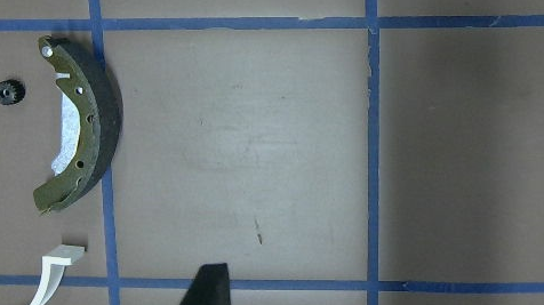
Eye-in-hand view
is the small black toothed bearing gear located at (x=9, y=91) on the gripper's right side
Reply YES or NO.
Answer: NO
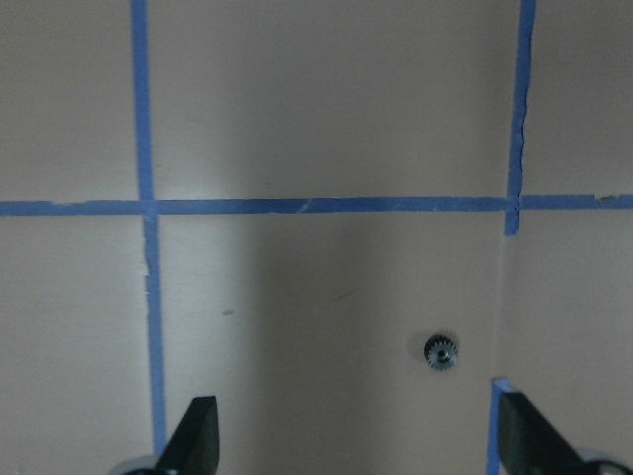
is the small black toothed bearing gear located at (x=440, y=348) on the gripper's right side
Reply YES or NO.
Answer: YES
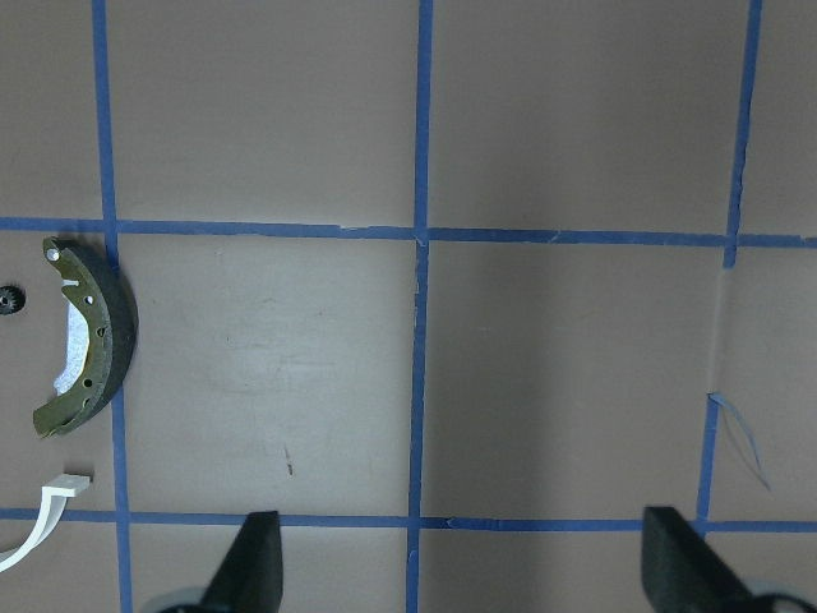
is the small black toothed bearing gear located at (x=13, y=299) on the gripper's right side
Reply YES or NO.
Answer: NO
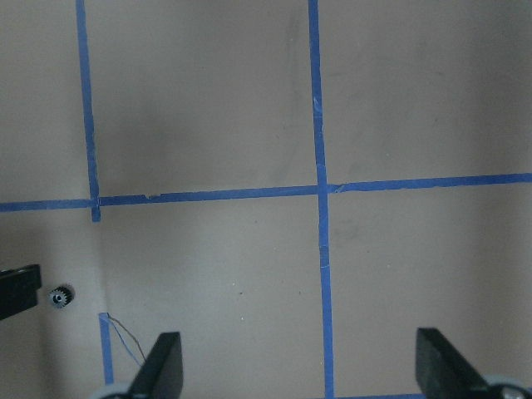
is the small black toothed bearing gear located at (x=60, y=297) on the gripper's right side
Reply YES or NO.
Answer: NO
